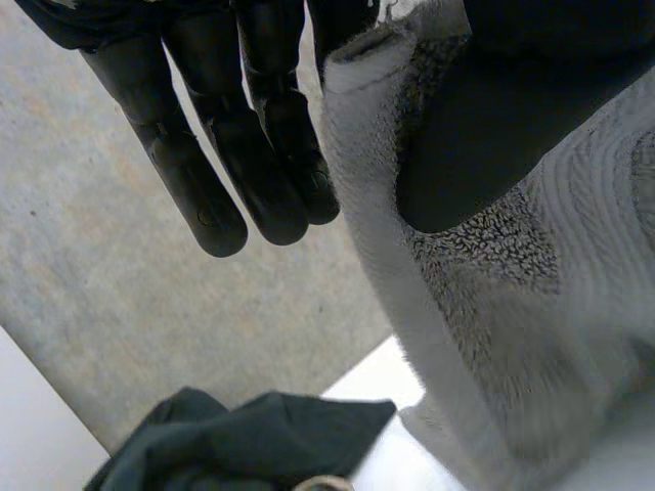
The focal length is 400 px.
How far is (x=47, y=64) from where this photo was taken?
57.6 cm

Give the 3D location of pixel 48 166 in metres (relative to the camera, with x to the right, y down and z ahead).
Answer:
(-0.401, -0.119, 0.571)

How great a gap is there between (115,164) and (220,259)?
0.676 feet

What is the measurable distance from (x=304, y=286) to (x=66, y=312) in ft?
1.122

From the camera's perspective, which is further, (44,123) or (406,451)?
(44,123)

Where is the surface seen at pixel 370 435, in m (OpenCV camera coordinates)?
(0.039, 0.173, 0.371)

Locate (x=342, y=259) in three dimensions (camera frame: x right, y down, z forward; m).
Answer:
(0.021, 0.016, 0.621)

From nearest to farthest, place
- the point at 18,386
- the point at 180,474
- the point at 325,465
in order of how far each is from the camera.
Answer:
the point at 180,474 → the point at 325,465 → the point at 18,386

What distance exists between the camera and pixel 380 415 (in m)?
0.386

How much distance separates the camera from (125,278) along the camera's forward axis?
0.579 m

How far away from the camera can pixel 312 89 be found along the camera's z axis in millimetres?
626

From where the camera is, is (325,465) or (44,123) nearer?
(325,465)

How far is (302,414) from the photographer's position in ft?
1.270

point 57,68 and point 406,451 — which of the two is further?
point 57,68

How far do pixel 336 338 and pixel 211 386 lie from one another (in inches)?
7.77

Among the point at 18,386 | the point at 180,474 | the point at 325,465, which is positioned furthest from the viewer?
the point at 18,386

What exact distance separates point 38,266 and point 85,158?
16.8 centimetres

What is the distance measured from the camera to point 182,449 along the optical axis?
275 mm

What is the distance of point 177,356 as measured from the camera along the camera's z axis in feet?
1.919

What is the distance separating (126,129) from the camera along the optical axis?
58.7 centimetres

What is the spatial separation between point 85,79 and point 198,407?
19.51 inches

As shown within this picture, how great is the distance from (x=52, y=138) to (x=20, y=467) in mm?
429

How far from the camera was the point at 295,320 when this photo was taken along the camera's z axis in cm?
60.8
